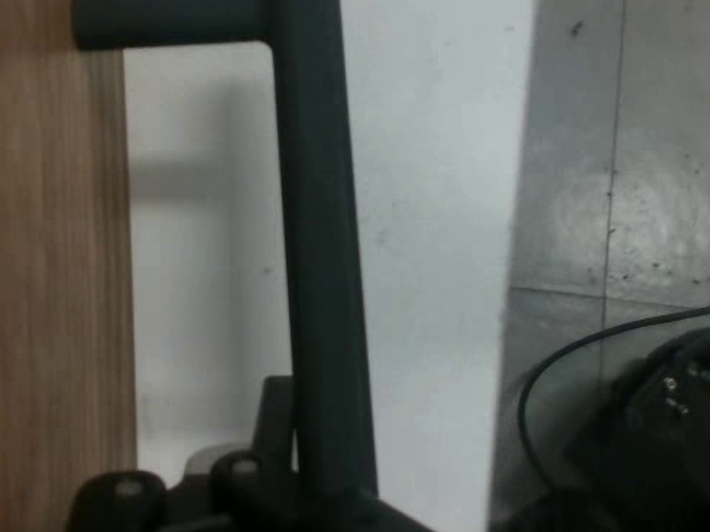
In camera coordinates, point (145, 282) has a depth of 0.247 m.
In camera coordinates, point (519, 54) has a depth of 0.258 m.
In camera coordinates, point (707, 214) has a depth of 0.838 m.
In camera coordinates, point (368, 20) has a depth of 0.259 m.
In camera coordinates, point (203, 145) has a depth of 0.254 m.
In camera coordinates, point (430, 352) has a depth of 0.245 m.
